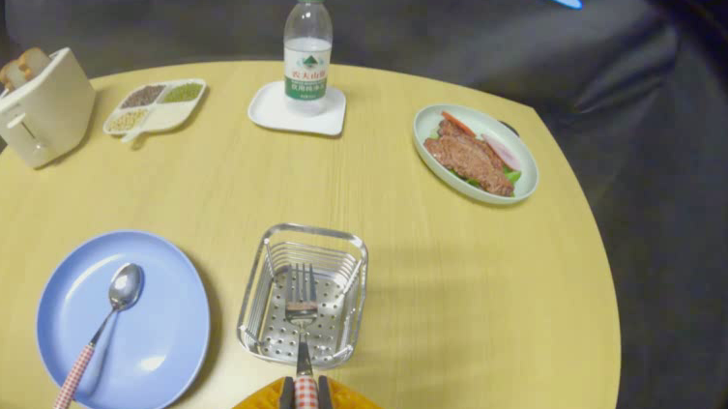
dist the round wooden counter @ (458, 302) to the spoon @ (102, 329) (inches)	14.7
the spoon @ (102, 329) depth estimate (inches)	8.3
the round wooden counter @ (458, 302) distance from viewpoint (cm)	30.9
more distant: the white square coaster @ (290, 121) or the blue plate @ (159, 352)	white square coaster
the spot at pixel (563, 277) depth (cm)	35.6
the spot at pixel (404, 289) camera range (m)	0.308
